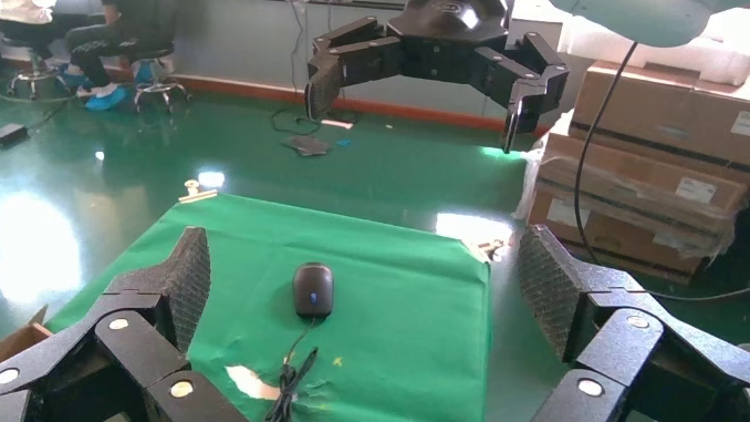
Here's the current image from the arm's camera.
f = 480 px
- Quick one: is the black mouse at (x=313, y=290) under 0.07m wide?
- Yes
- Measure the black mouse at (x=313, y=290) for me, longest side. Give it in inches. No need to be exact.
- 3in
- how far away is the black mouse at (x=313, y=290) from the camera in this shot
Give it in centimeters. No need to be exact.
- 69cm
